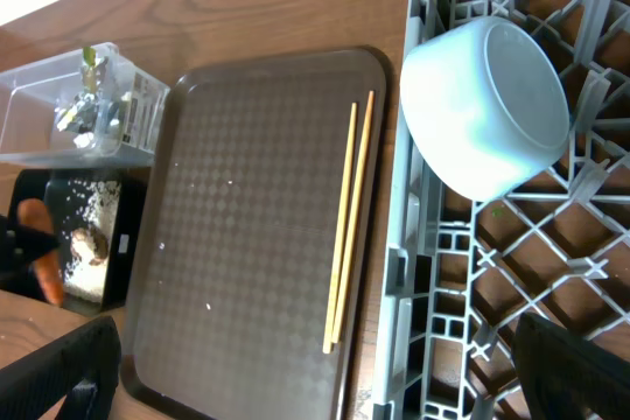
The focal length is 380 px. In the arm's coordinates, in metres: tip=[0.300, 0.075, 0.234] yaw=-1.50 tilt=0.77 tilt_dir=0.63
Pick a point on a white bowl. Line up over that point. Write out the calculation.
White bowl: at (481, 89)
Spot straight below the gripper: (458, 305)
Error right in the image ≈ 0.036 m
Error up in the image ≈ 0.118 m
Image right, in the arm's axes = (cos(yaw), sin(yaw)) = (cos(-1.50), sin(-1.50)) = (0.071, -0.997)
Image up, in the arm's axes = (-sin(yaw), cos(yaw)) = (0.997, 0.071)
Move = error right · image right + error up · image up = 0.036 · (0.071, -0.997) + 0.118 · (0.997, 0.071) = (0.120, -0.028) m
New position = tip + move = (0.300, 0.075) + (0.120, -0.028) = (0.420, 0.047) m
Length of the move = √(0.120² + (-0.028)²) = 0.123 m
Already lined up (within 0.02 m)? 0.123 ≥ 0.02, so no
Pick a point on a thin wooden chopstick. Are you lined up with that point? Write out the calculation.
Thin wooden chopstick: at (354, 109)
Spot straight below the gripper: (458, 305)
Error right in the image ≈ -0.086 m
Error up in the image ≈ 0.187 m
Image right, in the arm's axes = (cos(yaw), sin(yaw)) = (cos(-1.50), sin(-1.50)) = (0.071, -0.997)
Image up, in the arm's axes = (-sin(yaw), cos(yaw)) = (0.997, 0.071)
Move = error right · image right + error up · image up = -0.086 · (0.071, -0.997) + 0.187 · (0.997, 0.071) = (0.180, 0.099) m
New position = tip + move = (0.300, 0.075) + (0.180, 0.099) = (0.480, 0.174) m
Length of the move = √(0.180² + 0.099²) = 0.205 m
Lined up (within 0.02 m)? 0.205 ≥ 0.02, so no
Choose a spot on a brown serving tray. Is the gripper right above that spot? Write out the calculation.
Brown serving tray: at (224, 361)
Spot straight below the gripper: (458, 305)
Error right in the image ≈ -0.241 m
Error up in the image ≈ -0.064 m
Image right, in the arm's axes = (cos(yaw), sin(yaw)) = (cos(-1.50), sin(-1.50)) = (0.071, -0.997)
Image up, in the arm's axes = (-sin(yaw), cos(yaw)) = (0.997, 0.071)
Move = error right · image right + error up · image up = -0.241 · (0.071, -0.997) + (-0.064) · (0.997, 0.071) = (-0.081, 0.236) m
New position = tip + move = (0.300, 0.075) + (-0.081, 0.236) = (0.219, 0.311) m
Length of the move = √((-0.081)² + 0.236²) = 0.250 m
Lined up (within 0.02 m)? 0.250 ≥ 0.02, so no
